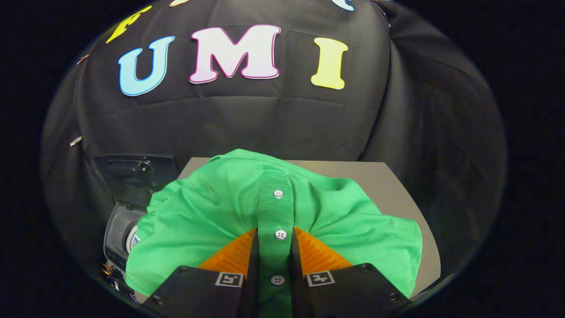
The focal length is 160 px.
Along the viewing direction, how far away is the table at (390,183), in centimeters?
25.1 cm
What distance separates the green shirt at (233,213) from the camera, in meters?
0.153 m
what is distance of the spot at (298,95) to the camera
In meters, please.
0.640 m
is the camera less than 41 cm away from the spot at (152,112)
no
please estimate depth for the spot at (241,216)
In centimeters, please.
15.2 cm
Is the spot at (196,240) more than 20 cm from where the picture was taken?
no
